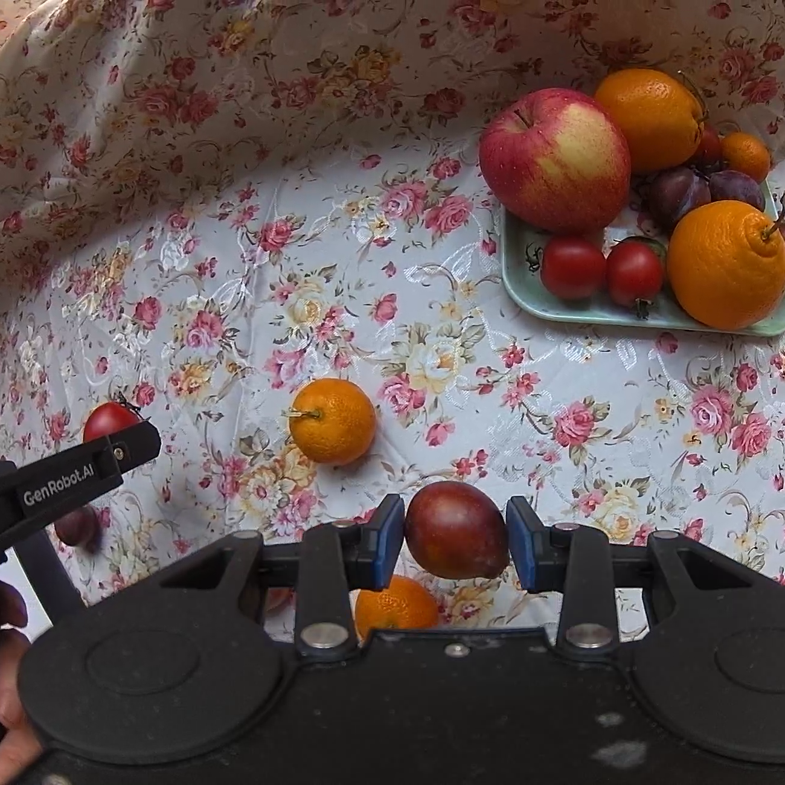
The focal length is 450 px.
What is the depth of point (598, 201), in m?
0.19
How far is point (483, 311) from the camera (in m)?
0.24
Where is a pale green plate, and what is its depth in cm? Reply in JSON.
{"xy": [523, 243], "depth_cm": 23.3}
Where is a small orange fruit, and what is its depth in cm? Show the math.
Position in the image: (331, 415)
Opposite edges: (289, 422), (375, 422)
Apparent size = 375 − 289 = 86 px
Real size ≈ 4.1 cm
Distance from the camera = focal length × real size / apparent size = 450 × 4.1 / 86 = 21.5 cm
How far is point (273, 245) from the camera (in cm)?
24.7
